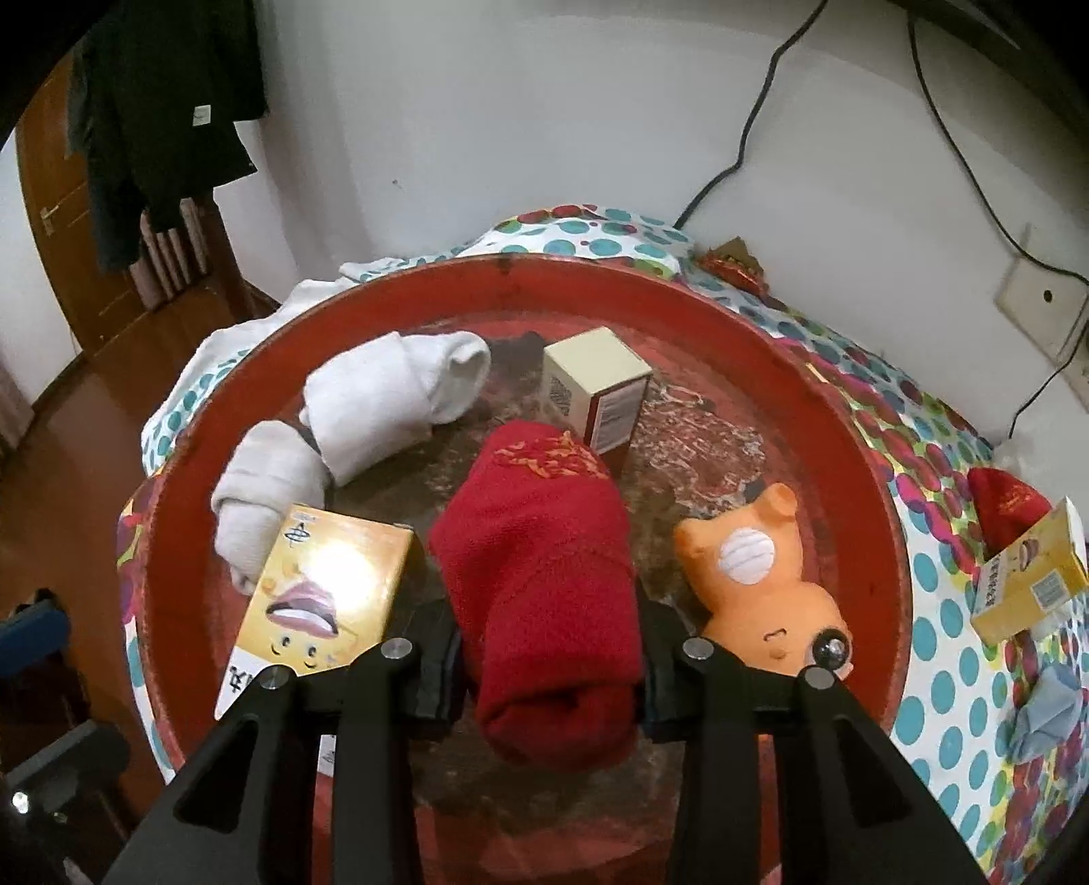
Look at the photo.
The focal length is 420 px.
**Question:** Which would the camera see as farther away: the orange toy animal @ x=761, y=585 or the round red tray @ x=857, y=517?
A) the round red tray
B) the orange toy animal
**Answer:** A)

**Question:** More than 68 mm wide: is that true of the rolled red sock @ x=545, y=585?
A) Yes
B) No
**Answer:** B)

**Question:** Who's closer to the camera, the rolled red sock @ x=545, y=585 or the small cream box @ x=595, y=387?
A) the rolled red sock
B) the small cream box
**Answer:** A)

**Question:** So how far is the rolled red sock @ x=545, y=585 from the round red tray @ x=857, y=517?
A) 159 mm
B) 73 mm
C) 33 mm
**Answer:** A)

